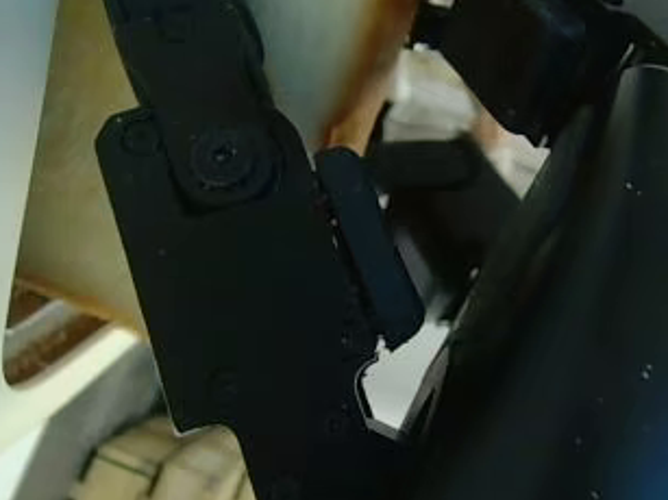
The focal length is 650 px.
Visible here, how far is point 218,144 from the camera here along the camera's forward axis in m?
0.078

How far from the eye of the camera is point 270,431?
2.82 inches

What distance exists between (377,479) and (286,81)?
0.194 ft

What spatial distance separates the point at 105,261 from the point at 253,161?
2.07 inches

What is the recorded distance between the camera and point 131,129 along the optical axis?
0.080 m

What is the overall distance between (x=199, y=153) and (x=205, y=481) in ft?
11.275

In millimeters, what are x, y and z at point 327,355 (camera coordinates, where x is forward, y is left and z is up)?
(73, 1, -11)

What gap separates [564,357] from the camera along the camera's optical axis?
57 millimetres

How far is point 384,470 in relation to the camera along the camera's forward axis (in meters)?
0.070

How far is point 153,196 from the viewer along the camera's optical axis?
0.254 ft

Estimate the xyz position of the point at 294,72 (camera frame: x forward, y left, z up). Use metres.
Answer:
(0.099, 0.006, 0.027)

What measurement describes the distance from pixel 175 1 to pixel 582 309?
0.202 feet

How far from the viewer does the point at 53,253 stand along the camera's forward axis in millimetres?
121

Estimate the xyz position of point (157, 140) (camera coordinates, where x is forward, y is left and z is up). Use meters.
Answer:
(0.079, 0.020, 0.013)

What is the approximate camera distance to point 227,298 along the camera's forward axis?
75mm

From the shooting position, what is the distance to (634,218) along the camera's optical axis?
0.060 m
